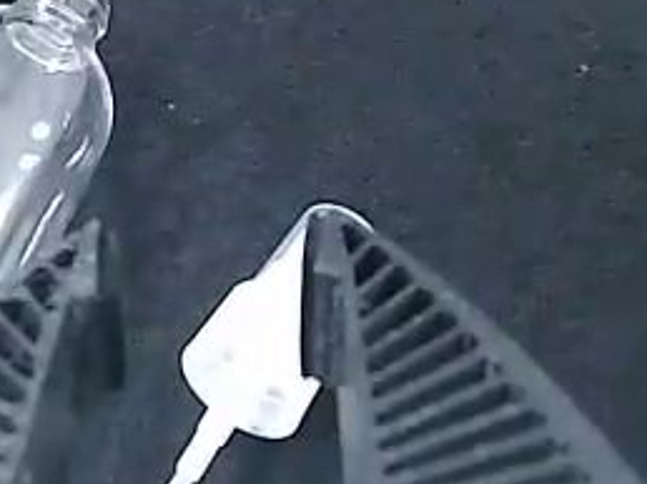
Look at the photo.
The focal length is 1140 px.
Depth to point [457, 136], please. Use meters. 0.237 m.
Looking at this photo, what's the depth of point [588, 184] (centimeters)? 23.3 cm.
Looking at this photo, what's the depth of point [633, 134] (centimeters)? 24.0 cm.
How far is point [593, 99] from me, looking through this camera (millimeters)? 244 mm.
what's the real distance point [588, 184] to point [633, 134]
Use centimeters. 1.7 cm.
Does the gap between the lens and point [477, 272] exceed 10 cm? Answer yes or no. Yes.
